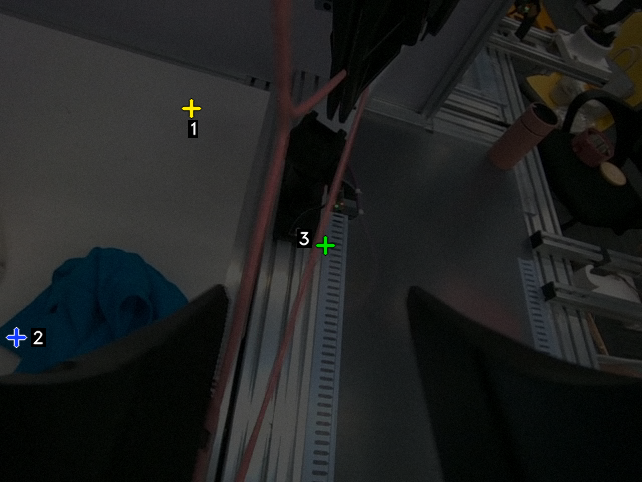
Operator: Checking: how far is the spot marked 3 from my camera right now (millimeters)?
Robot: 615 millimeters
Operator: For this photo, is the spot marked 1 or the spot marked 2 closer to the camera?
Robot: the spot marked 2
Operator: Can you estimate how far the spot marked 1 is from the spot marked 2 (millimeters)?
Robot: 437 millimeters
